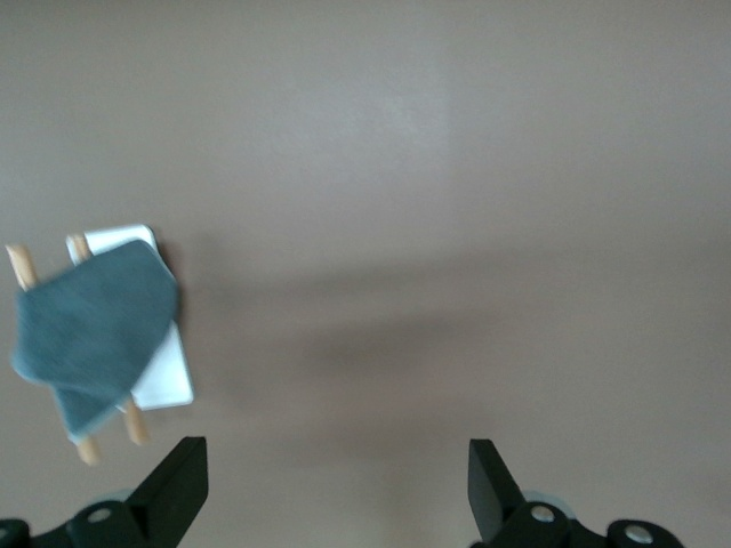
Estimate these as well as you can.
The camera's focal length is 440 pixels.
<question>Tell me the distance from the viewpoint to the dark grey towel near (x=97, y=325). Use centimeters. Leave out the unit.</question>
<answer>47.7</answer>
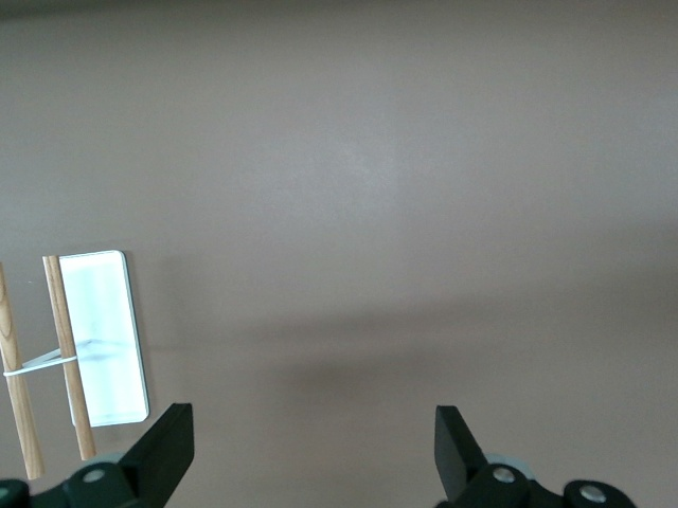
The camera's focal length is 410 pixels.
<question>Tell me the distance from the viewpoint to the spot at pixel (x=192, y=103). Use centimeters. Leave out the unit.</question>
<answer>53.0</answer>
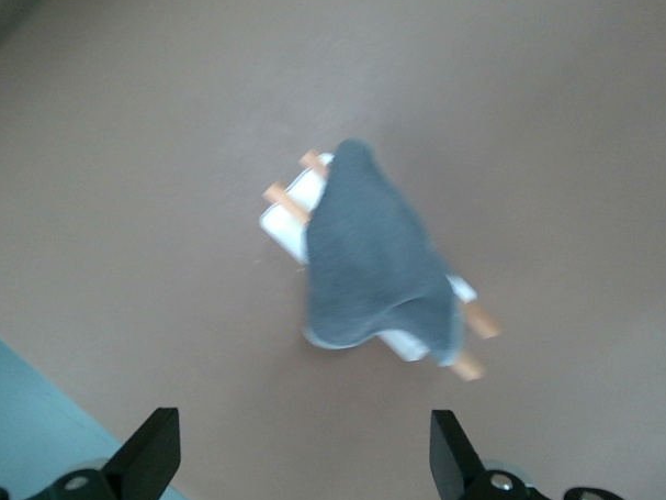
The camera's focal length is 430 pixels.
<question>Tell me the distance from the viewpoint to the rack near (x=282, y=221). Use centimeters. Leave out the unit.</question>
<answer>46.7</answer>
